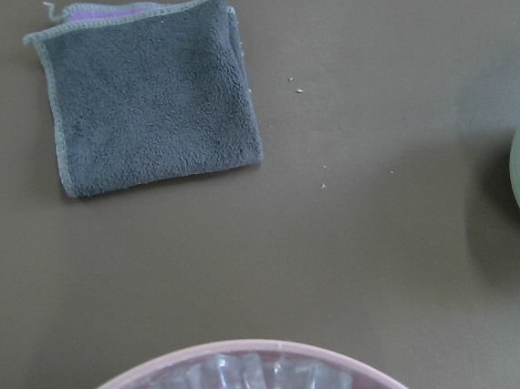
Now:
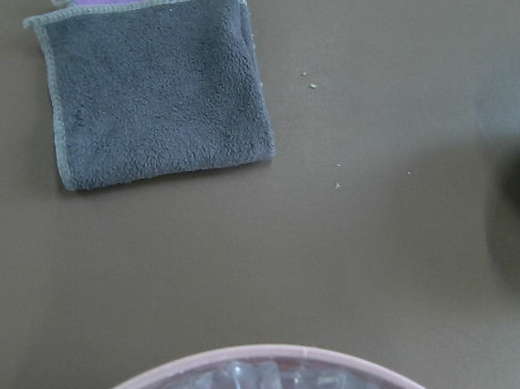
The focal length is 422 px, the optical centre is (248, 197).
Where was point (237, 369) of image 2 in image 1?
[223, 361]
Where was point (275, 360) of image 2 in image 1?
[256, 352]
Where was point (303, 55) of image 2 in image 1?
[290, 60]
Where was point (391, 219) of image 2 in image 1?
[375, 216]
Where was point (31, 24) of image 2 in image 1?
[31, 40]
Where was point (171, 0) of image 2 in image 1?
[162, 12]
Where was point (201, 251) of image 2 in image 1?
[195, 251]
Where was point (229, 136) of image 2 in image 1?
[219, 142]
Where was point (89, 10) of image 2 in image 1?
[85, 25]
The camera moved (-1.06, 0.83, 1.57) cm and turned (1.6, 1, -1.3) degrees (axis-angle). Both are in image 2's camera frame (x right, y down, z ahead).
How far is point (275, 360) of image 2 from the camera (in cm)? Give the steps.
Same point in image 1: (256, 352)
Lens distortion: small
Corrected for the turn = (256, 352) rotated by (-1.6, -1, 1.3) degrees = (245, 366)
Shift in x = 245 - 275 = -30 px
Pixels from centre = 245 - 248 = -3 px
Depth = (focal length · move right - pixels from centre · move ahead) / shift = (422 · (-1.06) - (-3) · 1.57) / (-30) = (-447.32 - (-4.71)) / (-30) = -442.61 / (-30) = 14.8 cm
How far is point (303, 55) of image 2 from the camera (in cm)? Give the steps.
Same point in image 1: (290, 60)
Lens distortion: small
Corrected for the turn = (290, 60) rotated by (-1.6, -1, 1.3) degrees = (285, 74)
Shift in y = 74 - 55 = 19 px
Pixels from centre = 74 - 197 = -123 px
Depth = (focal length · move down - pixels from centre · move ahead) / shift = (422 · 0.83 - (-123) · 1.57) / 19 = (350.26 - (-193.11)) / 19 = 543.37 / 19 = 28.6 cm
